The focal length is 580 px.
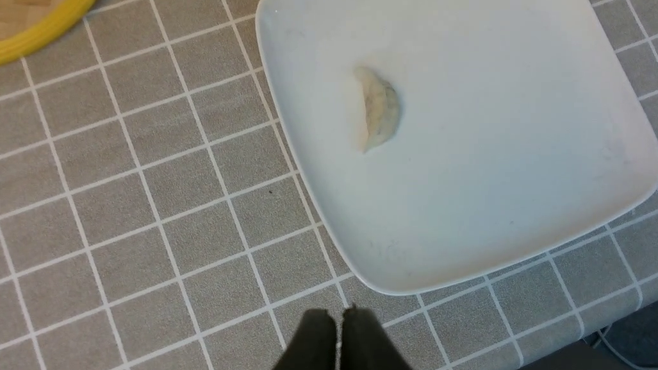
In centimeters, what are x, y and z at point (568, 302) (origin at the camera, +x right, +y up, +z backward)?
(16.2, -8.0, -39.0)

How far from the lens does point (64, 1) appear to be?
0.399 metres

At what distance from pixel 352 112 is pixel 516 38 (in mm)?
134

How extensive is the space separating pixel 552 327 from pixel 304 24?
26.8cm

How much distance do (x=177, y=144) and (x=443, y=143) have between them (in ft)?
0.599

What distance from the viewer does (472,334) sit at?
0.380 meters

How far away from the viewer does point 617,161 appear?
0.406 meters

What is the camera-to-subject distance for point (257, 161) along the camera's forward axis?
39.5 cm

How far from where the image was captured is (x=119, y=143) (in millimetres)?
391

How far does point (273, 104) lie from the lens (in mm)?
406

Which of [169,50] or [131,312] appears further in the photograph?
[169,50]

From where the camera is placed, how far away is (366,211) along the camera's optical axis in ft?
1.274

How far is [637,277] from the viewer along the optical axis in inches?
15.67

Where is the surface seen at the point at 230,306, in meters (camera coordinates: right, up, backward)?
(-0.063, -0.079, -0.372)

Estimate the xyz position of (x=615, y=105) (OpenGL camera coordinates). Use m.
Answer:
(0.201, 0.056, -0.410)

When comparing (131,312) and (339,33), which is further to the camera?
(339,33)

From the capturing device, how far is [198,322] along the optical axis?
14.48 inches

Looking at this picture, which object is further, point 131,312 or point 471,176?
point 471,176

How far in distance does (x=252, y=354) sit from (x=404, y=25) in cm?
25.1

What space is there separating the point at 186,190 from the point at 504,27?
0.837ft

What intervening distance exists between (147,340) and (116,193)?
99 mm
